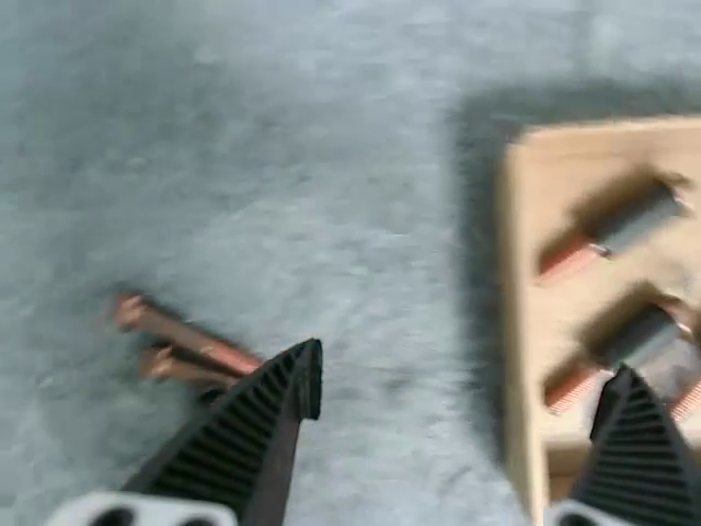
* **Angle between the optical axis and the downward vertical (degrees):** 6
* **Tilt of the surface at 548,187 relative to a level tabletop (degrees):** 1
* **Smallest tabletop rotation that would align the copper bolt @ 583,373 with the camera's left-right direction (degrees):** 47
